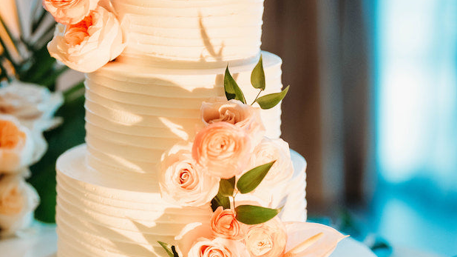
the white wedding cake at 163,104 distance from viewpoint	112.5 cm
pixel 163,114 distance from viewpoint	112.8 cm
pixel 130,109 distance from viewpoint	114.4 cm
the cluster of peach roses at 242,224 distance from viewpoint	107.1 cm
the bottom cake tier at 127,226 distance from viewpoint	113.8 cm
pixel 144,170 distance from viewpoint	115.3 cm
